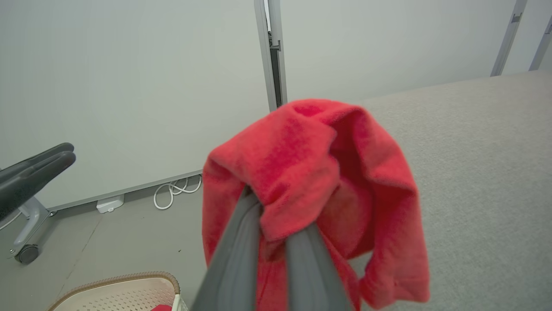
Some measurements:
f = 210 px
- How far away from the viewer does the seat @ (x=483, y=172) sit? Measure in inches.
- 10.5in
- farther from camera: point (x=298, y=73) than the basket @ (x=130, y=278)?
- Yes
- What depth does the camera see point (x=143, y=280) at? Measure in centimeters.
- 43.5cm
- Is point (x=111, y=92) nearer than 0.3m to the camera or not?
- No
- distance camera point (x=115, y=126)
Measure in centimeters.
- 69.0cm
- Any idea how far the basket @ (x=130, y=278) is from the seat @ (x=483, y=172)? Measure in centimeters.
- 64.7cm
